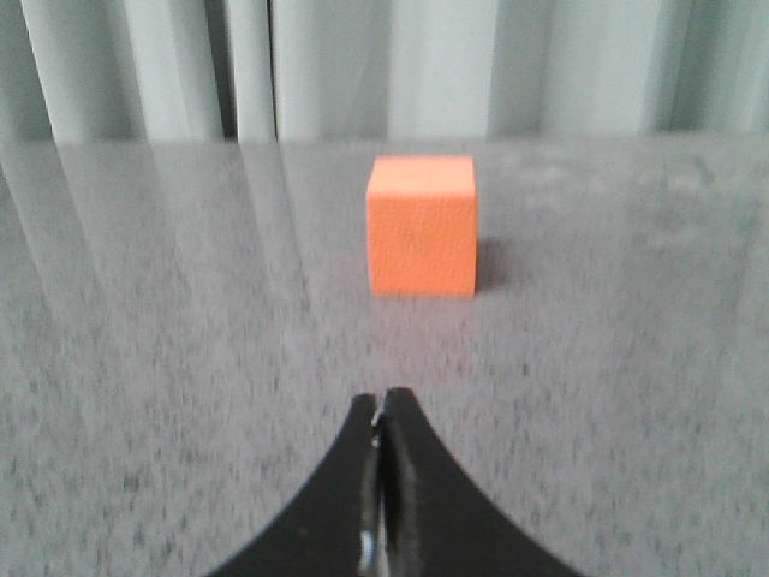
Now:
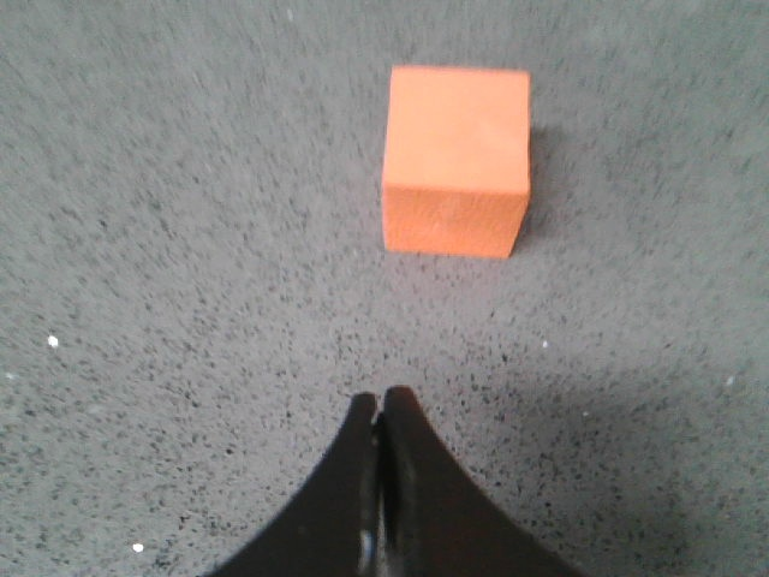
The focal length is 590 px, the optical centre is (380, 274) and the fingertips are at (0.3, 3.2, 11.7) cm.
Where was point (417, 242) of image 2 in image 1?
[397, 276]
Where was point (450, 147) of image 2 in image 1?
[417, 180]
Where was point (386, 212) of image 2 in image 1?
[370, 234]
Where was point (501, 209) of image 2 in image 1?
[459, 218]
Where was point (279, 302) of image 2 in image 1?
[282, 335]
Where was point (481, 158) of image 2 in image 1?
[440, 183]
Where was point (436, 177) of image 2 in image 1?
[407, 190]
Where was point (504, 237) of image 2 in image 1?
[466, 261]
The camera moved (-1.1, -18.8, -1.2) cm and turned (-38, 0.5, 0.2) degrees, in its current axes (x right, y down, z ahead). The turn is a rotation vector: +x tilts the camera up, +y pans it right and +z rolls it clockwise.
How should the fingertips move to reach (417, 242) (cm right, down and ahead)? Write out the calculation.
In image 1: (397, 276)
Lens distortion: small
Without the rotation = (397, 276) rotated by (38, -0.5, -0.2) degrees = (395, -184)
Shift in y = -184 - 242 = -426 px
Pixels from centre = -184 - 274 = -458 px
Depth = (focal length * move down - pixels from centre * move ahead) / shift = (590 * (-18.8) - (-458) * (-1.2)) / (-426) = (-11092 - 549.6) / (-426) = -11641.6 / (-426) = 27.3 cm
Right of the camera = (x - centre x) * depth / focal length = (417 - 380) * 27.3 / 590 = 1.7 cm
Down from the camera = (y - centre y) * depth / focal length = (242 - 274) * 27.3 / 590 = -1.5 cm
Offset = (right, down, depth) - fingertips = (1.7, -1.5, 27.3) - (0.3, 3.2, 11.7) = (1.4, -4.7, 15.6) cm
Between the fingers? no
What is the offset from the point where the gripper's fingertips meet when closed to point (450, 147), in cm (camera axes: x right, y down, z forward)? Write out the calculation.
In image 1: (417, 180)
Lens distortion: small
Without the rotation = (417, 180) rotated by (38, -0.5, -0.2) degrees = (426, -360)
Shift in y = -360 - 147 = -507 px
Pixels from centre = -360 - 274 = -634 px
Depth = (focal length * move down - pixels from centre * move ahead) / shift = (590 * (-18.8) - (-634) * (-1.2)) / (-507) = (-11092 - 760.8) / (-507) = -11852.8 / (-507) = 23.4 cm
Right of the camera = (x - centre x) * depth / focal length = (450 - 380) * 23.4 / 590 = 2.8 cm
Down from the camera = (y - centre y) * depth / focal length = (147 - 274) * 23.4 / 590 = -5.0 cm
Offset = (right, down, depth) - fingertips = (2.8, -5.0, 23.4) - (0.3, 3.2, 11.7) = (2.5, -8.2, 11.7) cm
Between the fingers? no
